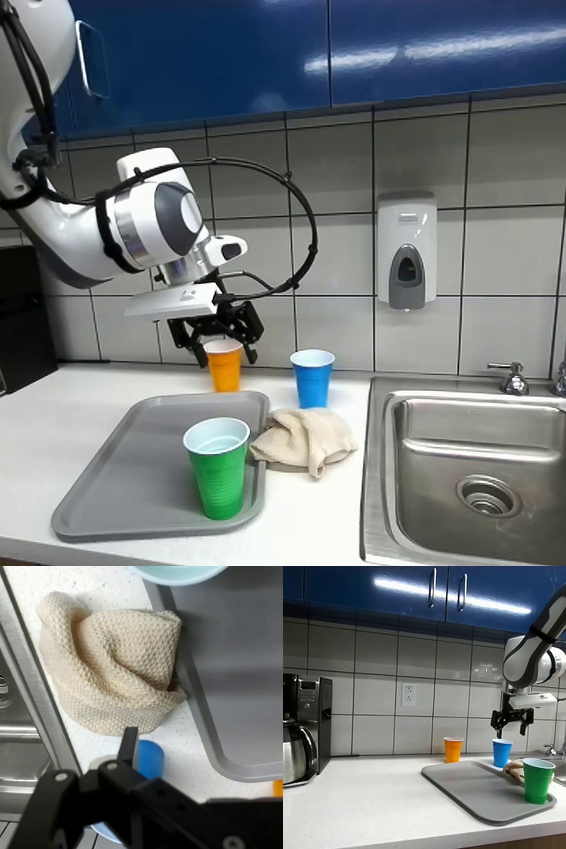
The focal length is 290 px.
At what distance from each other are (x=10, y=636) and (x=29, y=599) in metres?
0.055

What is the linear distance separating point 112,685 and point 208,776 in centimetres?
23.7

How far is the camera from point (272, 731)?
1.194ft

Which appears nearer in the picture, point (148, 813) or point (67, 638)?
point (148, 813)

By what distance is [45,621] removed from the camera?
271 millimetres

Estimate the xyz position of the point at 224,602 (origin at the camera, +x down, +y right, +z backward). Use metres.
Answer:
(-0.106, 0.083, -0.283)

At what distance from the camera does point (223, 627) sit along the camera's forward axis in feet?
0.976

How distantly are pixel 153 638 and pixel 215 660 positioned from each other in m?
0.089

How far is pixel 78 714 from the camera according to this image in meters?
0.339

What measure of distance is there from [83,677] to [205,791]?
11.69 inches

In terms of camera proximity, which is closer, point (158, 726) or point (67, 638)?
point (67, 638)

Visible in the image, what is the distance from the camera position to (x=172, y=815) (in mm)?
81

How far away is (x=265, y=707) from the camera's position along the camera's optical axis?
0.345 m

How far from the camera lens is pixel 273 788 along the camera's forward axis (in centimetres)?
42.6

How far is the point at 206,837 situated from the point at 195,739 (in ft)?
1.106

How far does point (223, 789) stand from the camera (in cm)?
45.4

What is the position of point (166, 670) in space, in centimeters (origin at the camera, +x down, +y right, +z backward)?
(-3.8, 2.6, -29.5)

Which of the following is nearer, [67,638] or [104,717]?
[67,638]

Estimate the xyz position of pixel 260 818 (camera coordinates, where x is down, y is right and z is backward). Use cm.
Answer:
(3.4, 3.6, -8.5)

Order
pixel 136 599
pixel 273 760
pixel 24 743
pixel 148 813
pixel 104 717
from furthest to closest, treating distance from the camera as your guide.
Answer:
pixel 24 743, pixel 273 760, pixel 104 717, pixel 136 599, pixel 148 813

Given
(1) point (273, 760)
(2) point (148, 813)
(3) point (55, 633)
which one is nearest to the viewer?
(2) point (148, 813)

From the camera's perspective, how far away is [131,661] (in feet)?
0.942

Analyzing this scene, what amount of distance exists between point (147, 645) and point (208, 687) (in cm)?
10.8
